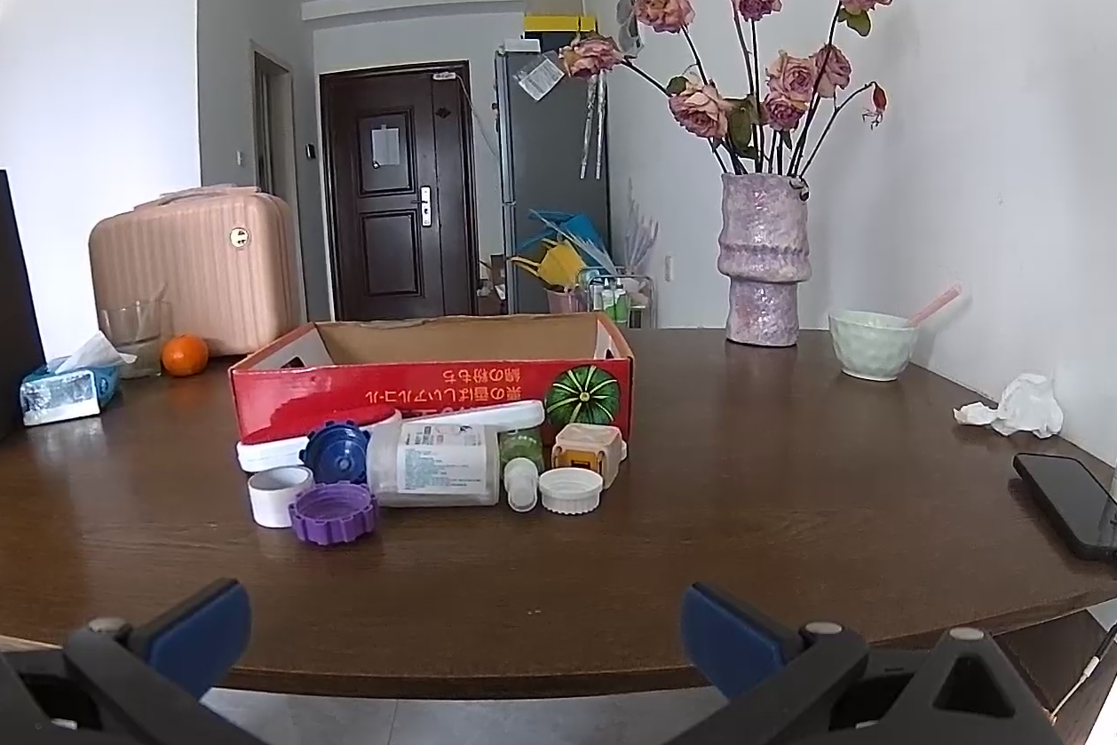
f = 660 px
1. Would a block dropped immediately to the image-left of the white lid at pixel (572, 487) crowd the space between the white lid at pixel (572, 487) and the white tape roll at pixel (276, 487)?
yes
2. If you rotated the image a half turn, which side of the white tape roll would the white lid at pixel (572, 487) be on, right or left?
left
